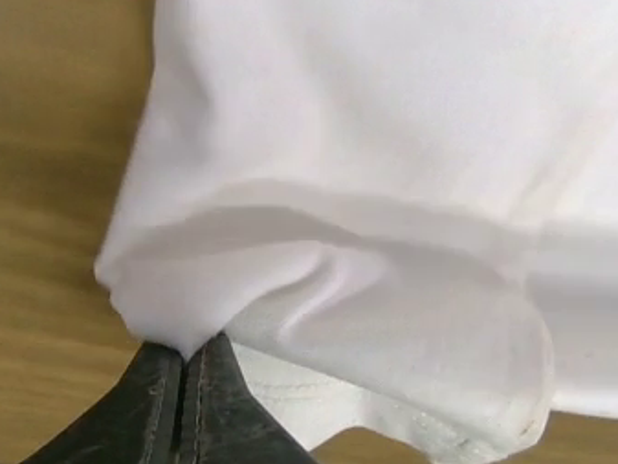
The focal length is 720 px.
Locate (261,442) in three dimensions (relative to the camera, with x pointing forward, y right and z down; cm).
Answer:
(8.5, -0.6, 2.5)

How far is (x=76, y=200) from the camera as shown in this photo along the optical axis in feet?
0.492

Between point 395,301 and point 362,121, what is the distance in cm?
4.3

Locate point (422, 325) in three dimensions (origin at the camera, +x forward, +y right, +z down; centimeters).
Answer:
(16.5, 2.5, 2.1)

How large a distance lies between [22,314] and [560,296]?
13.4 centimetres

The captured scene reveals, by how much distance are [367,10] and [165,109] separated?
0.041m

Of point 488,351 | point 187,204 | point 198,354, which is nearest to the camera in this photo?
point 198,354

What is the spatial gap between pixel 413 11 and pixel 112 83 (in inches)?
2.23

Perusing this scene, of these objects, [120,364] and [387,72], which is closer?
[387,72]

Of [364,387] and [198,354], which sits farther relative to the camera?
[364,387]

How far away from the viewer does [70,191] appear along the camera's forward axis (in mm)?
148

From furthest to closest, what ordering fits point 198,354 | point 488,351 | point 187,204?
point 488,351 → point 187,204 → point 198,354

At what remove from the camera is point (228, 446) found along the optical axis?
8.4 cm

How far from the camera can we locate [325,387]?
0.178 meters

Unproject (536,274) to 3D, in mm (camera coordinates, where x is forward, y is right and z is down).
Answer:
(182, 55, 10)

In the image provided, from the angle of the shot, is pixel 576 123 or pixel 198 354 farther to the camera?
pixel 576 123

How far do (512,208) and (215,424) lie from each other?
3.99 inches

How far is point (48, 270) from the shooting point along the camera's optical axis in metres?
0.161

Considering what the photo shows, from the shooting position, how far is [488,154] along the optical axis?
0.156 meters

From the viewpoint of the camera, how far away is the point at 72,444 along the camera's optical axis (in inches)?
3.23

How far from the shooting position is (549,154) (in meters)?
0.160

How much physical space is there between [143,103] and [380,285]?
0.066m

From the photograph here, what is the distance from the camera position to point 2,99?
132 millimetres
